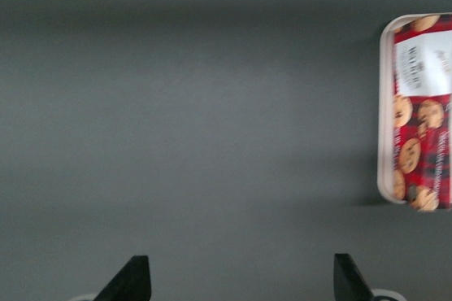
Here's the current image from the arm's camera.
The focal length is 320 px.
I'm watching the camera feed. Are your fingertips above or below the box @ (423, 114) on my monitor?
below
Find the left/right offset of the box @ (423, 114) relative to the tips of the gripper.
9.1 inches right
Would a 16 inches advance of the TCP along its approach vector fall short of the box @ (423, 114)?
no
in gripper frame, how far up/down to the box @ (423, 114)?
2.5 inches up
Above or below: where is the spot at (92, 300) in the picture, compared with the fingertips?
below
